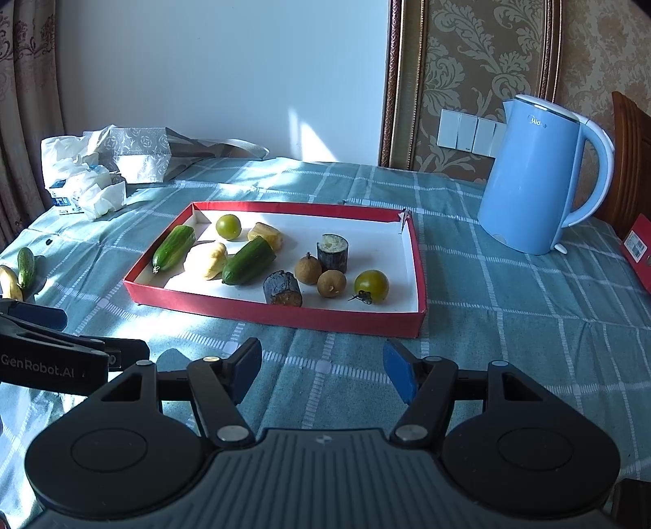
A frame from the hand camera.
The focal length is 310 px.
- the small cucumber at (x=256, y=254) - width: 32 mm.
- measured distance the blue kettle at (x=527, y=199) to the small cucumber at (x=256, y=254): 388 mm.
